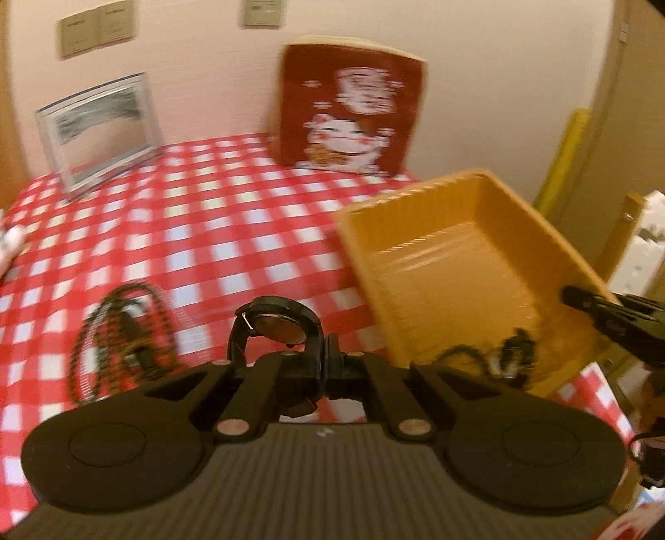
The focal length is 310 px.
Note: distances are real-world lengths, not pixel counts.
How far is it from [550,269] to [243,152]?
0.543 m

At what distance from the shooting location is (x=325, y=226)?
0.417 meters

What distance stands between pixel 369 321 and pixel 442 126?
30.22 inches

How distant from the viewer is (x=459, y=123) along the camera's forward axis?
843 mm

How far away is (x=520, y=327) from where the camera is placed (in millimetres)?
277

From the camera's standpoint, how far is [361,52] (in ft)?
1.305

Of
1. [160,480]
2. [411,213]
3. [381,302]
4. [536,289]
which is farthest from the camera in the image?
[411,213]

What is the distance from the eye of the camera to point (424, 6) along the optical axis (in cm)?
54.1

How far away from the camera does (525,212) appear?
291mm

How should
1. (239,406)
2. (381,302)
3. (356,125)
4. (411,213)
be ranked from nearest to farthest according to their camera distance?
(239,406)
(381,302)
(411,213)
(356,125)

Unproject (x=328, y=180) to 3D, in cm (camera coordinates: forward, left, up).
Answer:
(51.3, -0.7, 14.0)

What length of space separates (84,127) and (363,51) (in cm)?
47.8

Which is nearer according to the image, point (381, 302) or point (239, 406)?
point (239, 406)

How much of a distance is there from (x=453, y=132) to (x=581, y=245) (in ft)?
3.266

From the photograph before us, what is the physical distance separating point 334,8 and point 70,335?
73.5 centimetres

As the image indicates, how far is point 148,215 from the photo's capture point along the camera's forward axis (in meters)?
0.394

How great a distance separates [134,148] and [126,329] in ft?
1.283

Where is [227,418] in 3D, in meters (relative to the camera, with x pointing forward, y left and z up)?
(0.062, 0.022, -0.035)

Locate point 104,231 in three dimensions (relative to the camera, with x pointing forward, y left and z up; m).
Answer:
(0.358, 0.312, 0.044)

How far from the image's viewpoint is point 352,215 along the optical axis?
1.141 ft

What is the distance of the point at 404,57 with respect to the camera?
0.398 meters

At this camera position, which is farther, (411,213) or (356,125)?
(356,125)

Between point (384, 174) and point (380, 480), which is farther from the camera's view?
point (384, 174)
